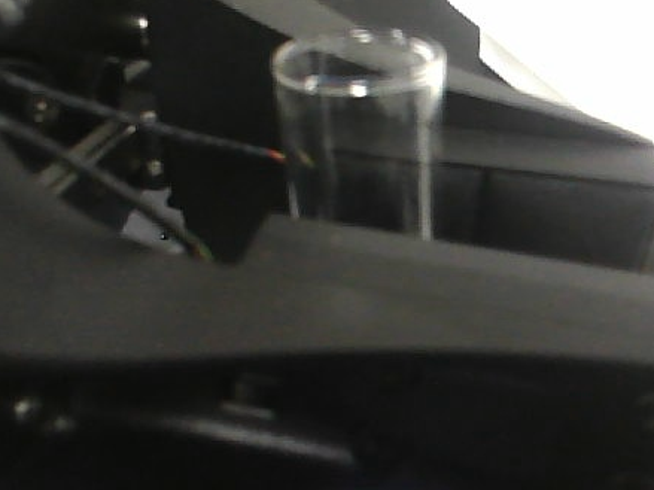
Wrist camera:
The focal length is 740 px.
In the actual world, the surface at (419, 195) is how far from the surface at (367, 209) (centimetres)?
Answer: 0.7
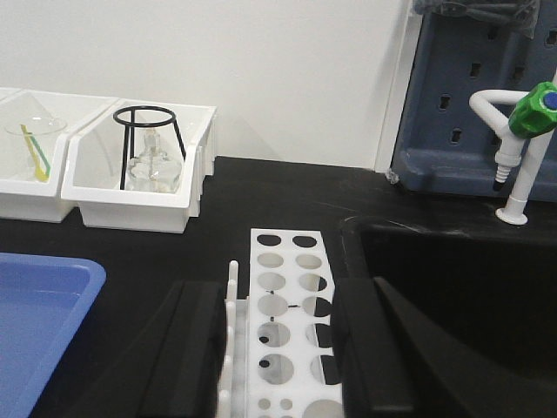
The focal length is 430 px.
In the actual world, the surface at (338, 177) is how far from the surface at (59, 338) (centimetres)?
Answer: 51.4
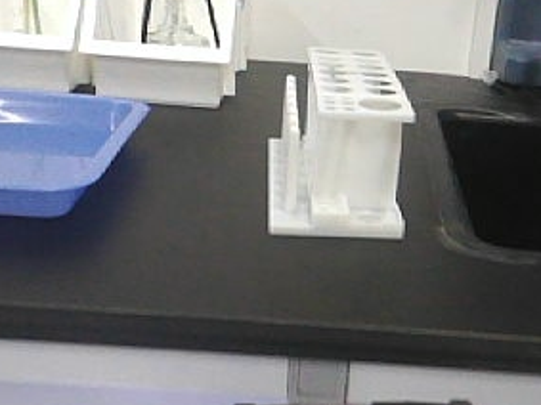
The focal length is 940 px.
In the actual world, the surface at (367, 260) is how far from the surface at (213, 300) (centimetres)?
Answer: 12.2
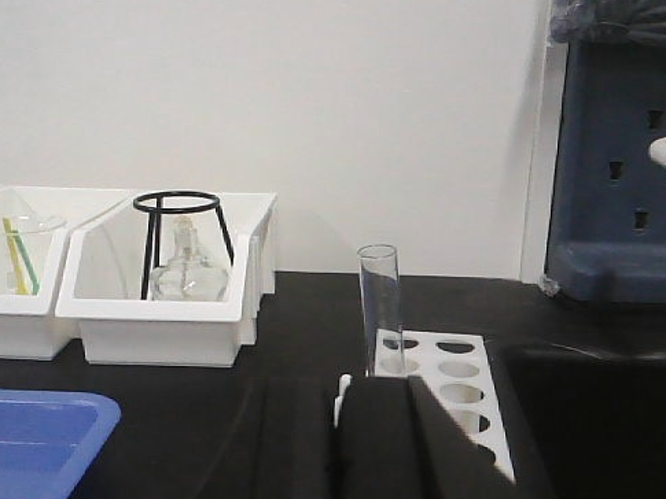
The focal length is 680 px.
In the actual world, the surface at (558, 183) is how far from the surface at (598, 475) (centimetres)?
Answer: 31.4
